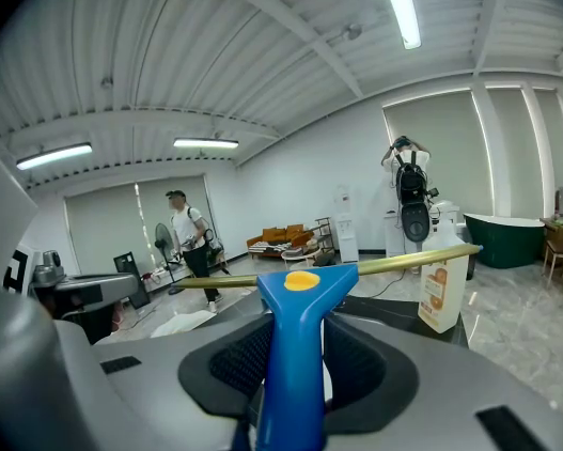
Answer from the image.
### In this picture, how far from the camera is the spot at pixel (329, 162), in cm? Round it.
Approx. 303 centimeters.

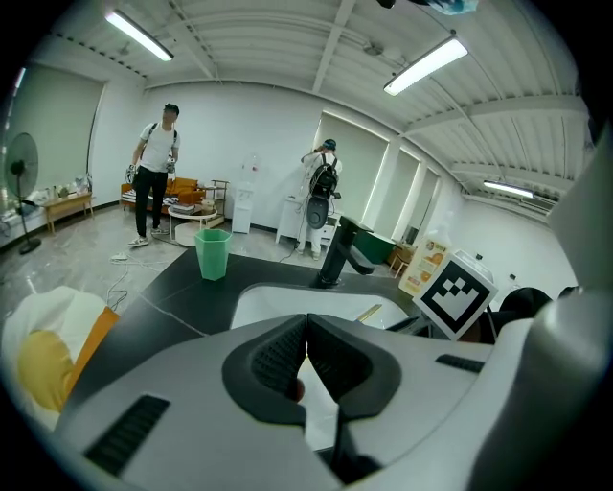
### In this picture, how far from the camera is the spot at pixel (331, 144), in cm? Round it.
Approx. 185 centimeters.

